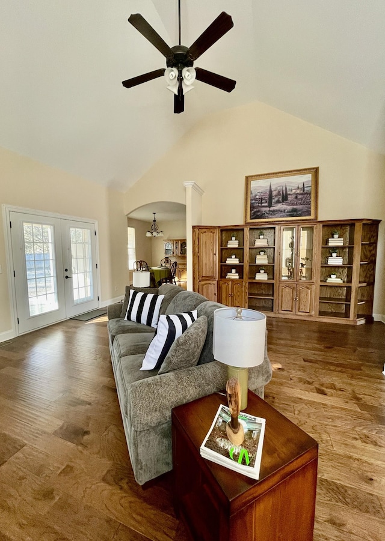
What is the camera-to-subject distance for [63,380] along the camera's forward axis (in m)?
2.51

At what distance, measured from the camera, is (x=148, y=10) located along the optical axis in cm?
288

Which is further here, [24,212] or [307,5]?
[24,212]

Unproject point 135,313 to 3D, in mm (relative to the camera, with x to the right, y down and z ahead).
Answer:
(-696, 531, 2859)

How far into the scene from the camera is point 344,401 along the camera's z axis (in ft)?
7.01

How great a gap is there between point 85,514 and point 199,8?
4.71 meters

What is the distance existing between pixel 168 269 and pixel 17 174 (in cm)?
508

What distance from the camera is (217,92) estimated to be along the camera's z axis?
14.6 feet

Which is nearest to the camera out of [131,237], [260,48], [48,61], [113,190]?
[48,61]

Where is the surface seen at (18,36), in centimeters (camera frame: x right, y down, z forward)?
(-184, -248, 247)

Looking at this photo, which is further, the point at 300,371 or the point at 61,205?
the point at 61,205

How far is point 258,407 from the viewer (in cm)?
122

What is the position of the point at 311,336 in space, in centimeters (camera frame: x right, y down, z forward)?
(191, 107, 376)

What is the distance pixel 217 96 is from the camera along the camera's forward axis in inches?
182

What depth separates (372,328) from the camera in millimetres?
4113

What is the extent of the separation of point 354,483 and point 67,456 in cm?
184

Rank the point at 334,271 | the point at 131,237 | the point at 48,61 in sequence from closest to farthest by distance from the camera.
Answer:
the point at 48,61
the point at 334,271
the point at 131,237

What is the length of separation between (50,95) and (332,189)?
196 inches

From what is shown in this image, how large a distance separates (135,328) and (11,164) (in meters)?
3.39

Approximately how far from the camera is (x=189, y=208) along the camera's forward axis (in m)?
4.85

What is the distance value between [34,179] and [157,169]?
2798 millimetres

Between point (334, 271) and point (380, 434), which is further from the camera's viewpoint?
point (334, 271)

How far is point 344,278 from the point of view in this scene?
465 centimetres
